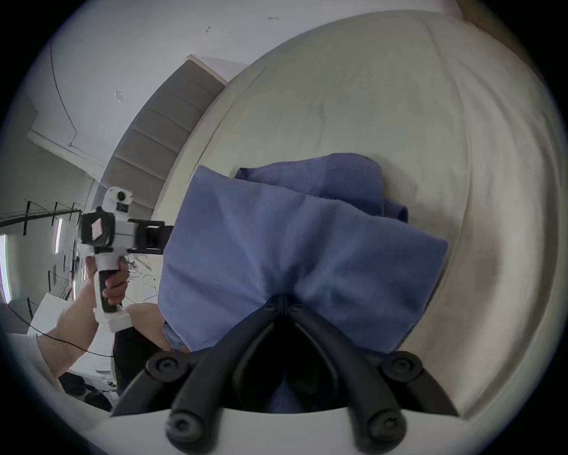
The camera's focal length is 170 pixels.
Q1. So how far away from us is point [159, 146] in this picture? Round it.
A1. 66 cm

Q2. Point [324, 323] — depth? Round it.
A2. 7 cm

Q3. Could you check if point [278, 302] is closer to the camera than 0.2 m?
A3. yep

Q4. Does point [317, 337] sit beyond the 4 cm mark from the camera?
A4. yep

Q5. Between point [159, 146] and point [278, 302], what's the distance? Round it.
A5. 98 cm

